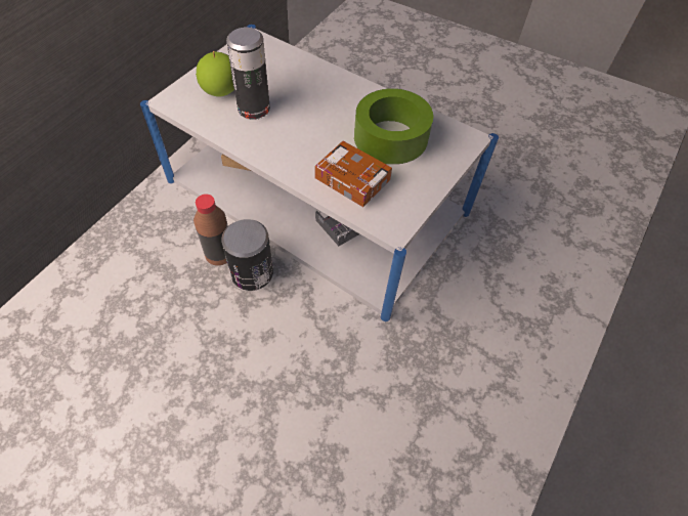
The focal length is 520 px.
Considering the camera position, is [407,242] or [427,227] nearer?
[407,242]

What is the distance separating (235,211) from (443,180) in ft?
1.279

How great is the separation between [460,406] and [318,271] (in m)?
0.310

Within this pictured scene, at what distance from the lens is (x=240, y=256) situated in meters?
0.788

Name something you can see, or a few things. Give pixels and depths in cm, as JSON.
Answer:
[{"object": "box", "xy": [352, 173], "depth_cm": 74.2}, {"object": "can", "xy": [248, 254], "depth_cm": 78.9}]

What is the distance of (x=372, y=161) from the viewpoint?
29.79 inches

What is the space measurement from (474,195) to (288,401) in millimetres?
477

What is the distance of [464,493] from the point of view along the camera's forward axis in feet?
2.356

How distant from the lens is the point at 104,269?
2.916ft

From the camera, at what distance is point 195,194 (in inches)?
38.77

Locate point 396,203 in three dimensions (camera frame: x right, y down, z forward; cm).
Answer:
(7.4, -7.8, 75.0)

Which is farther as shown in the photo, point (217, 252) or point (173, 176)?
point (173, 176)

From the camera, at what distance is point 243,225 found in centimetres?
81.7

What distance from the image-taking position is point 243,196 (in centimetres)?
97.7

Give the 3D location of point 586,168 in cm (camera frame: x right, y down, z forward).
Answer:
(47.4, -17.6, 106.5)

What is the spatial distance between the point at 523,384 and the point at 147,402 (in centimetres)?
56.6

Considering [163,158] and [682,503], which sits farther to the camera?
[682,503]

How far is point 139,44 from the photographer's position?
115.4 centimetres
